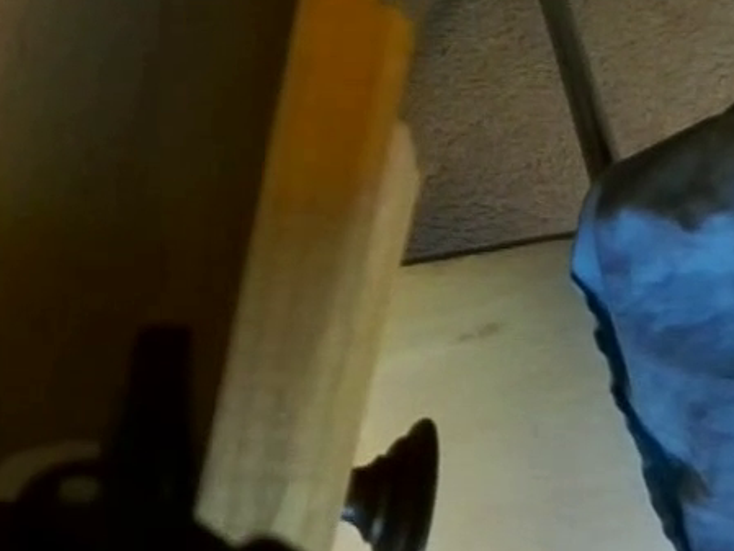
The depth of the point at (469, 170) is 33.9 inches.
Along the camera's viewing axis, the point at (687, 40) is 32.8 inches out.
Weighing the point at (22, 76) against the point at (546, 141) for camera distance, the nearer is the point at (22, 76).
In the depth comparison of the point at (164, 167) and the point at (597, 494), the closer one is the point at (164, 167).
